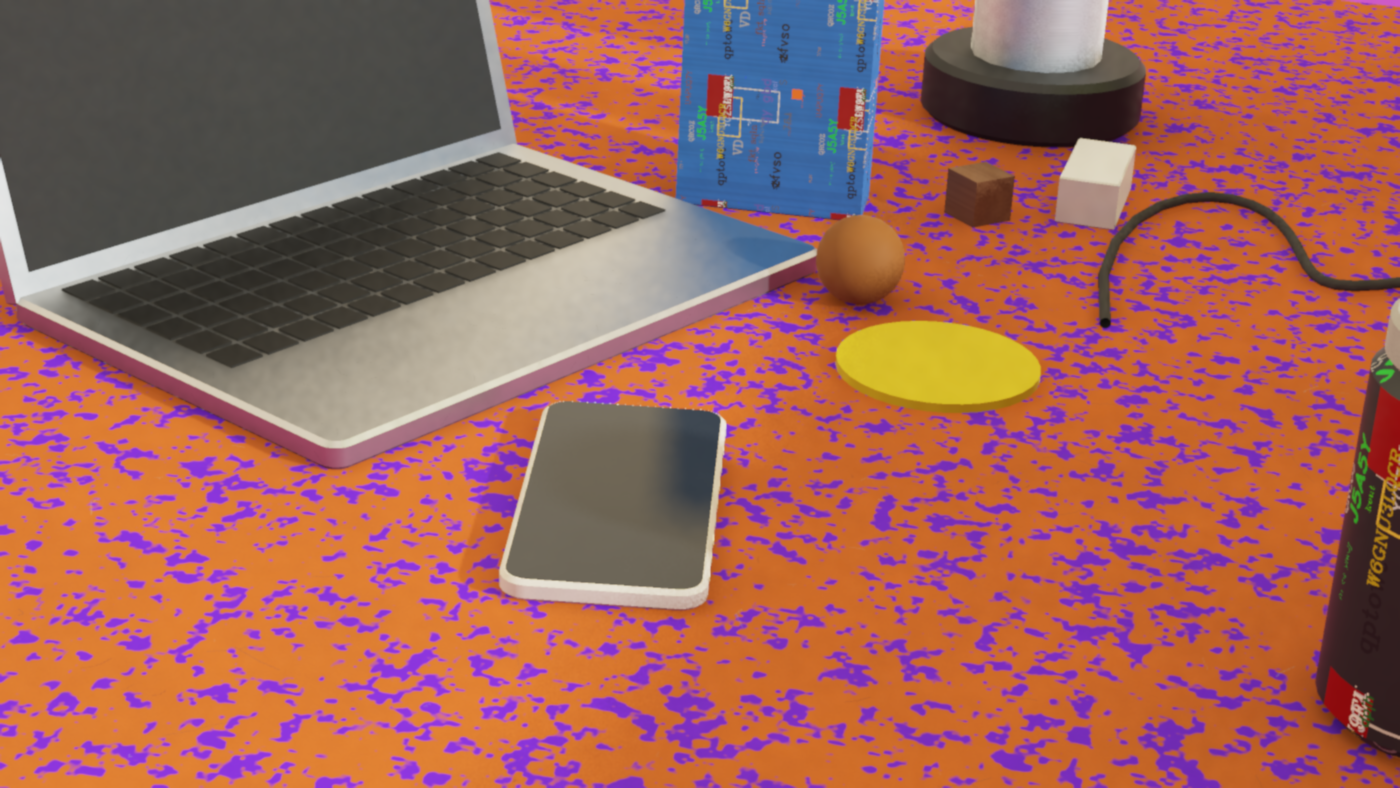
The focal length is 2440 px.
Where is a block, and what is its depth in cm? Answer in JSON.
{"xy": [979, 194], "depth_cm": 118.4}
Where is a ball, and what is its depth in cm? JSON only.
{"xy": [860, 259], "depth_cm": 107.0}
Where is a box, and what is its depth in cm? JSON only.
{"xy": [1095, 184], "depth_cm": 118.9}
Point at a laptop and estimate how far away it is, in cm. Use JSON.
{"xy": [328, 217], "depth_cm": 112.6}
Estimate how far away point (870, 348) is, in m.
1.040
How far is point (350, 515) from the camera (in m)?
0.888
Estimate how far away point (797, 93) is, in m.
1.168
